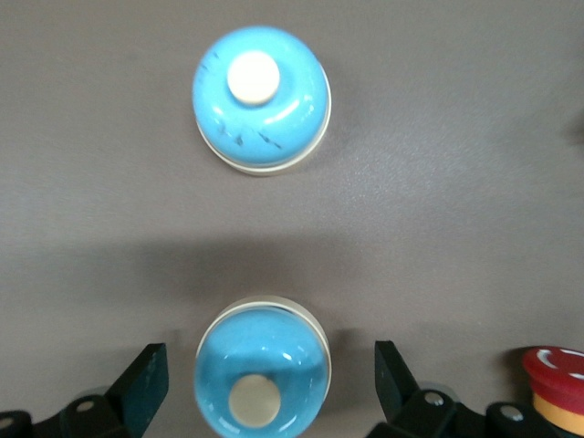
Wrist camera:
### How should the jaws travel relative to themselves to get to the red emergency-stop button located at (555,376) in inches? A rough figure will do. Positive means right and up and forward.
[5, 0, -1]

